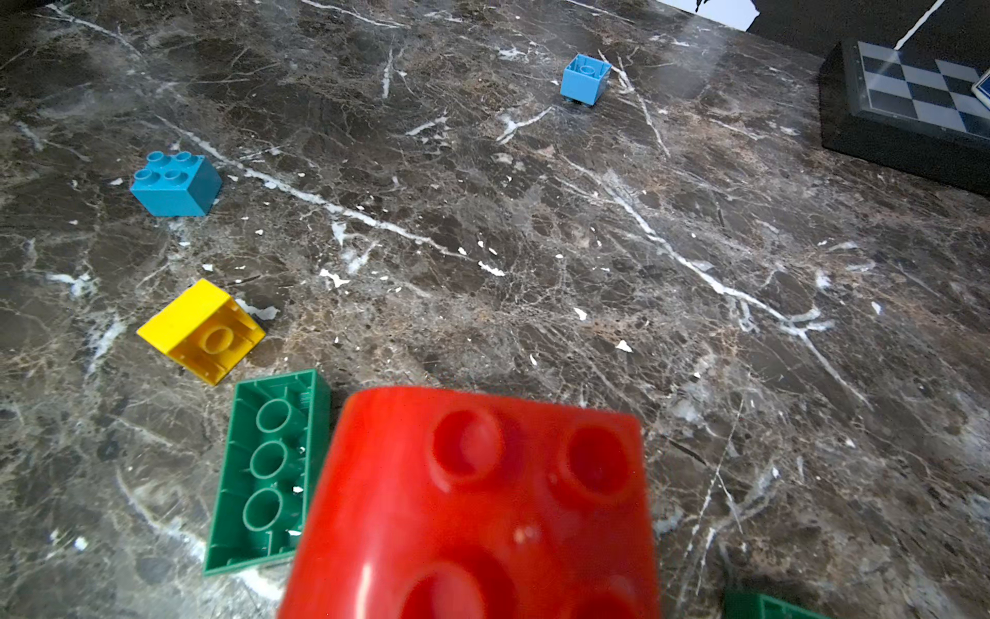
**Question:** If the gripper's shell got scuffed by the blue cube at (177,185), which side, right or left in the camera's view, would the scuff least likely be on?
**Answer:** Right

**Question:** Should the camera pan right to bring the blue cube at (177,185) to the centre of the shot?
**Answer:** No

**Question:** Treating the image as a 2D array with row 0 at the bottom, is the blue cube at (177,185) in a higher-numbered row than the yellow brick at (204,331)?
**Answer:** Yes

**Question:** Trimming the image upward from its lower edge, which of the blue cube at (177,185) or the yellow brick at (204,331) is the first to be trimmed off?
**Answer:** The yellow brick

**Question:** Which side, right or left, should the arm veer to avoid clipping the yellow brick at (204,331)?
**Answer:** Right

